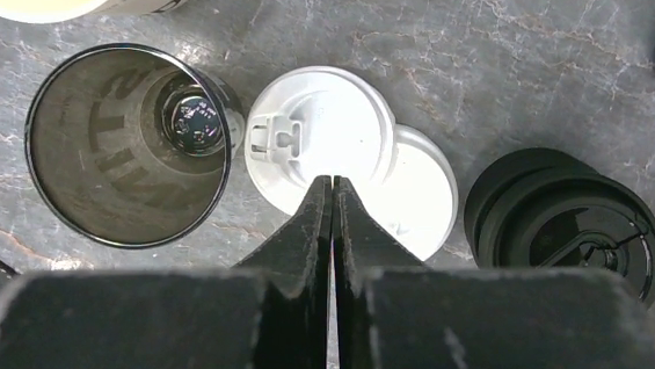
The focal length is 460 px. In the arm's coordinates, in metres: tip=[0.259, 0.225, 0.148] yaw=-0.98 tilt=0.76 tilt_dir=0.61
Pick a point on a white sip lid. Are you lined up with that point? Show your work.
White sip lid: at (319, 122)
Where the gripper would land if lowered straight down: (337, 140)
Offset right in the image ≈ -0.011 m
Offset up in the image ≈ 0.009 m
Image right, in the arm's axes = (cos(yaw), sin(yaw)) = (cos(-0.98), sin(-0.98)) = (0.557, -0.830)
Image up, in the arm's axes = (-sin(yaw), cos(yaw)) = (0.830, 0.557)
Move = offset right × image right + offset up × image up = -0.011 × (0.557, -0.830) + 0.009 × (0.830, 0.557) = (0.001, 0.014) m
New position = tip + move = (0.259, 0.225) + (0.001, 0.014) = (0.260, 0.239) m
Distance to move = √(0.001² + 0.014²) = 0.014 m
Lined up (within 0.02 m)? 0.014 < 0.02, so yes
